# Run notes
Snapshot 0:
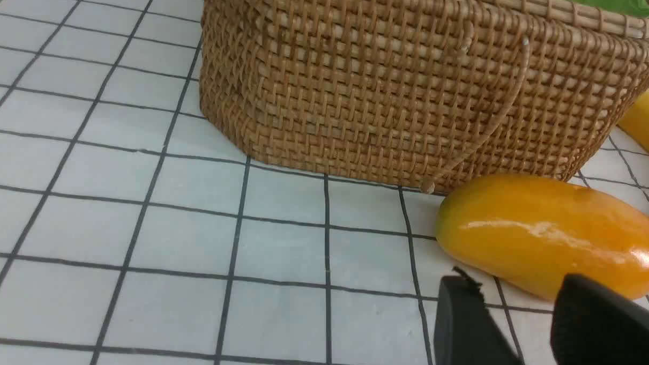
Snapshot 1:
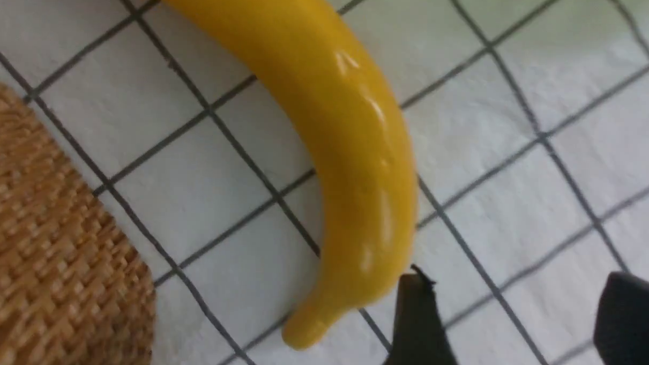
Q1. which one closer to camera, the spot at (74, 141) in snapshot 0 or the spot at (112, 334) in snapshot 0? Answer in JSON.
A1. {"estimate": "spot at (112, 334) in snapshot 0"}

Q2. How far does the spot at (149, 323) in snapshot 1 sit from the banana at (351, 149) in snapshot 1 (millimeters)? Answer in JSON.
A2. {"estimate_mm": 100}

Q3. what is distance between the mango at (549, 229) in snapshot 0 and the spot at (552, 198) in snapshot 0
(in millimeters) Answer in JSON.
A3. {"estimate_mm": 18}

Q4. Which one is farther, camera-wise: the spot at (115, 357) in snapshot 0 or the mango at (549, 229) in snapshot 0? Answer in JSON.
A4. {"estimate": "mango at (549, 229) in snapshot 0"}

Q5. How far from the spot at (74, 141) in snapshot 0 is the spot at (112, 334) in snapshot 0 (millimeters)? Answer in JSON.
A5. {"estimate_mm": 124}

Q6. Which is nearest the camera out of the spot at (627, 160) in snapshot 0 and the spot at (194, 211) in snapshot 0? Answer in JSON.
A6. {"estimate": "spot at (194, 211) in snapshot 0"}

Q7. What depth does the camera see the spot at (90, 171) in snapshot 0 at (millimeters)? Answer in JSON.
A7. {"estimate_mm": 262}

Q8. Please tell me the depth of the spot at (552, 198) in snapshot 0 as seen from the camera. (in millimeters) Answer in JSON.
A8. {"estimate_mm": 240}

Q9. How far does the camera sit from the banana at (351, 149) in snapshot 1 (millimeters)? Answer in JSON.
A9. {"estimate_mm": 138}

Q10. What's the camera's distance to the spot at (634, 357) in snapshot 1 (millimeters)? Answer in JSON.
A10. {"estimate_mm": 98}

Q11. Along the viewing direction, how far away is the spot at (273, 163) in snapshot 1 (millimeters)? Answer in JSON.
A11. {"estimate_mm": 174}

